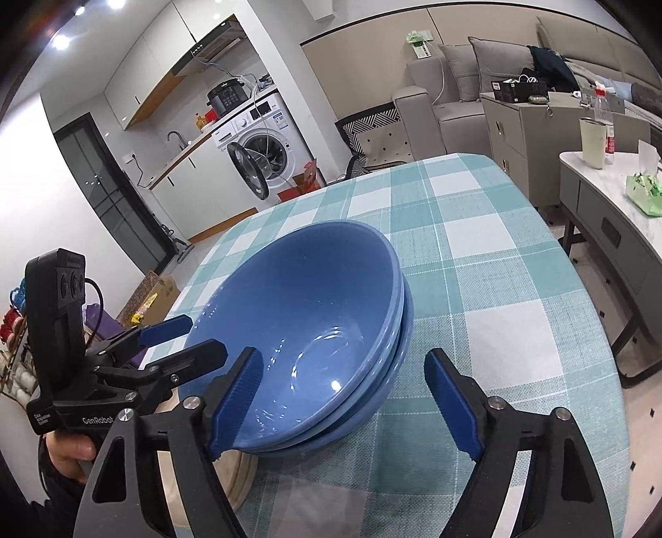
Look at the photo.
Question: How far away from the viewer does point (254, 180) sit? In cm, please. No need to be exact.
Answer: 163

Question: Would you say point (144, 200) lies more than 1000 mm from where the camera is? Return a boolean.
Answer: True

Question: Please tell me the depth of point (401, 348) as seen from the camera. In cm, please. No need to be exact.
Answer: 12

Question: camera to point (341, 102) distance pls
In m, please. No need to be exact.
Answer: 1.67

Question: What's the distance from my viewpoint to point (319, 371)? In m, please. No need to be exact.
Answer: 0.20

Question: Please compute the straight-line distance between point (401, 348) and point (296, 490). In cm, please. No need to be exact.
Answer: 15

